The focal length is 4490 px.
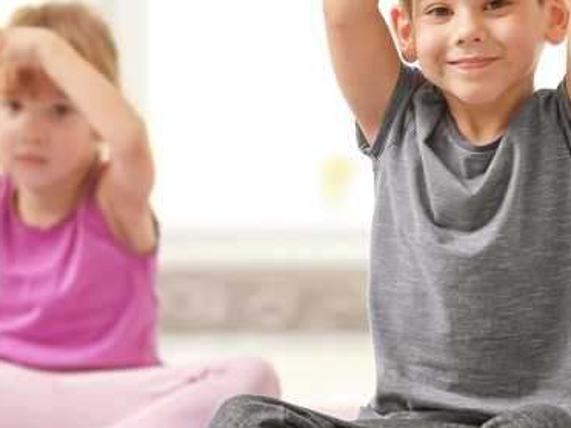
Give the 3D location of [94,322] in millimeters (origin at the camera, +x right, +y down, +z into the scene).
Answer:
(-212, 120, 4991)

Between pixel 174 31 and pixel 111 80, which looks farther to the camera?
pixel 174 31

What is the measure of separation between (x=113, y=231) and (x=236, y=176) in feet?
12.5

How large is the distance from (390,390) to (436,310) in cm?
11

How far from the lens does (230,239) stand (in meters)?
8.59

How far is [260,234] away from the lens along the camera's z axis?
859cm

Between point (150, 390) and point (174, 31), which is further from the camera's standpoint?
point (174, 31)

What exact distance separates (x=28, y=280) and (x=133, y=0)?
3545 mm

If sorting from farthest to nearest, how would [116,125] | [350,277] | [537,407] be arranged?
[350,277], [116,125], [537,407]

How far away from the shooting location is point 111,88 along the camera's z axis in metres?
4.76

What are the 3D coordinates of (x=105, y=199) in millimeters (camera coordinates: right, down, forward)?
(-200, -16, 4981)

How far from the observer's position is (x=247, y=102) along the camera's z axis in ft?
28.7

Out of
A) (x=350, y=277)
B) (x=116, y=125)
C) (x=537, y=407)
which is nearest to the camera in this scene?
(x=537, y=407)

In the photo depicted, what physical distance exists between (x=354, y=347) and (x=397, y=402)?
3.67m

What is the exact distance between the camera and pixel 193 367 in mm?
4859

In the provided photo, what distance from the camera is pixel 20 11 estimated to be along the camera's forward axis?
5035 mm

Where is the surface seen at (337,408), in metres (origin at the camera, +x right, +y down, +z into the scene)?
(0.07, 0.25, 5.83)

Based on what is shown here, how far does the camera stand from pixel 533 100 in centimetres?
378

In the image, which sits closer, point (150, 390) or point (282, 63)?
point (150, 390)

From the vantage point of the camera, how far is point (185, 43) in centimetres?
867

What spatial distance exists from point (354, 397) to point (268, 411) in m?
2.50

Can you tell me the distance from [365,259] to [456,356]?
4.22 meters

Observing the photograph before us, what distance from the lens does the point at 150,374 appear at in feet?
16.1
